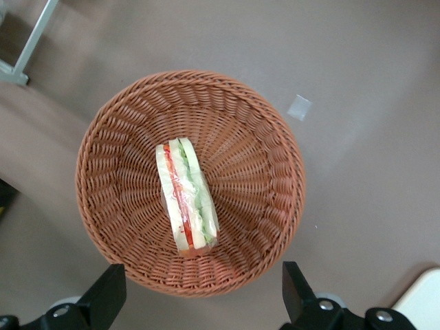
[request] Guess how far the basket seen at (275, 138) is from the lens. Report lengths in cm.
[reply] 33.6
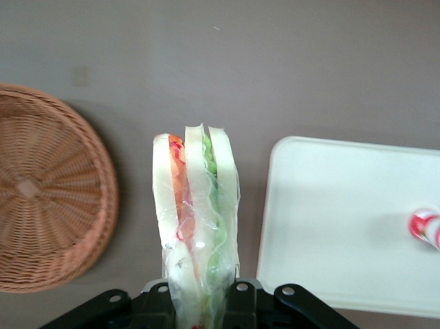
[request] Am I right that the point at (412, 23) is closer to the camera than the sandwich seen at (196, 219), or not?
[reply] No.
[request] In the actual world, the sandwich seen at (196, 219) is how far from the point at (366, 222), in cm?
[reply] 37.4
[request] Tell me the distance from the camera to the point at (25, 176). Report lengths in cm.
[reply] 40.1
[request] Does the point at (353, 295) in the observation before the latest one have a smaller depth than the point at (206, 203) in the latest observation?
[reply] No.
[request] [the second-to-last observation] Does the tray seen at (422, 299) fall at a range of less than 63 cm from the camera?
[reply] Yes.
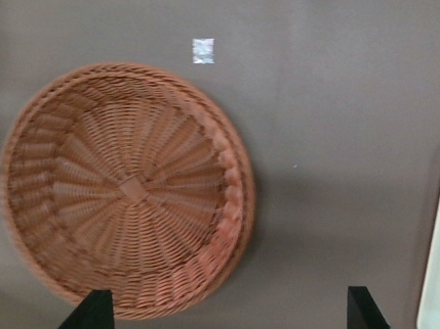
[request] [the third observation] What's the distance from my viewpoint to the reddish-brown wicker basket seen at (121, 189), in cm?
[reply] 50.1
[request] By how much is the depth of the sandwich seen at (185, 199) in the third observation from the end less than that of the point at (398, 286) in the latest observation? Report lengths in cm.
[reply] 17.4
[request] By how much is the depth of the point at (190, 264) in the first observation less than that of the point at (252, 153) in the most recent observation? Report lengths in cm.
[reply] 9.2
